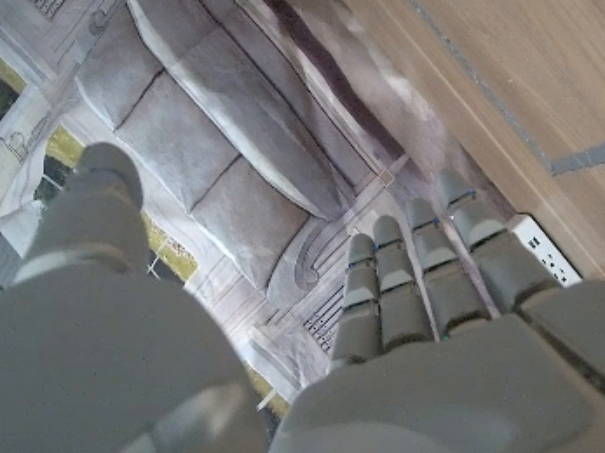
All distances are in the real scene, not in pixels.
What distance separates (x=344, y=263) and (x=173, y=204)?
334 millimetres

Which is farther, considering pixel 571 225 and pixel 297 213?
pixel 297 213

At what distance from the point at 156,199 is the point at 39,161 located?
24.1 cm

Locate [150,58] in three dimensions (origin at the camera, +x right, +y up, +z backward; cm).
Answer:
(-25.2, 26.5, -75.3)

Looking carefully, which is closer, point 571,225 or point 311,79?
point 571,225

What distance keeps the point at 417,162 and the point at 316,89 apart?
0.226 metres

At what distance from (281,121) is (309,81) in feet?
0.282

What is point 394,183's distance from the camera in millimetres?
736

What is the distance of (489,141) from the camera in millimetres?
538

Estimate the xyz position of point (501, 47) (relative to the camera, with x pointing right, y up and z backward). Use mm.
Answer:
(181, 148, -334)

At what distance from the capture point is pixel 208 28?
75.0 centimetres

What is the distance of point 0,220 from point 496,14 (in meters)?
1.013

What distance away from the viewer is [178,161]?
30.24 inches

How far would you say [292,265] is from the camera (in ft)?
2.453

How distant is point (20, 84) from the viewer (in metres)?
0.920

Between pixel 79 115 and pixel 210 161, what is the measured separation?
0.813ft

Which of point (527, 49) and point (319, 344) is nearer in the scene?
point (527, 49)

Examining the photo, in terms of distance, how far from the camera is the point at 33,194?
89.0 centimetres

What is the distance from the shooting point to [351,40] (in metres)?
0.722

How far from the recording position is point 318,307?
771mm

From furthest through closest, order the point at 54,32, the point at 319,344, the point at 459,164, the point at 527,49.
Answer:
1. the point at 54,32
2. the point at 319,344
3. the point at 459,164
4. the point at 527,49

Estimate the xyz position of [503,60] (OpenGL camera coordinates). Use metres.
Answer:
(0.189, 0.144, -0.346)

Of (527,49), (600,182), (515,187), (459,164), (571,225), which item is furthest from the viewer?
(459,164)
